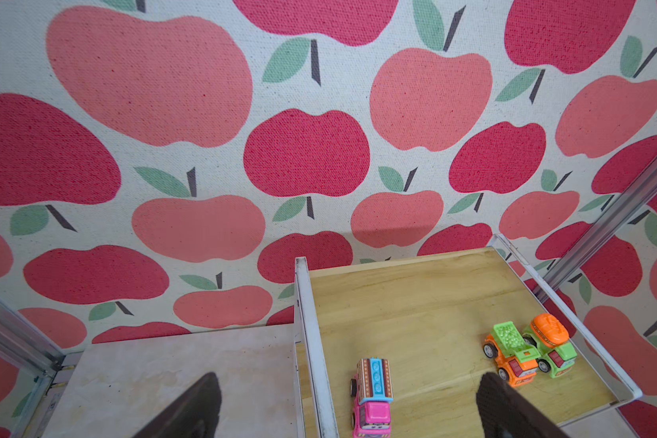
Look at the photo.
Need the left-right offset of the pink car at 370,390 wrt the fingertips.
1.7 cm to the right
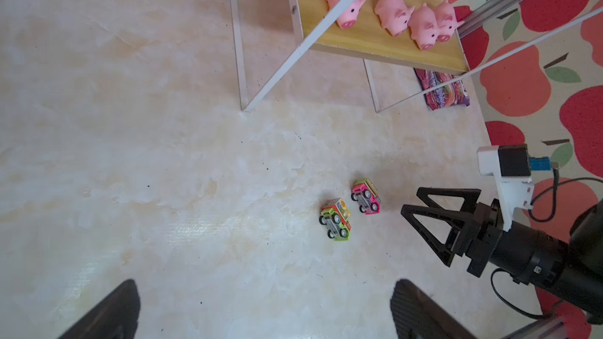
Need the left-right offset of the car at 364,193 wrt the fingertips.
15.8 cm to the right
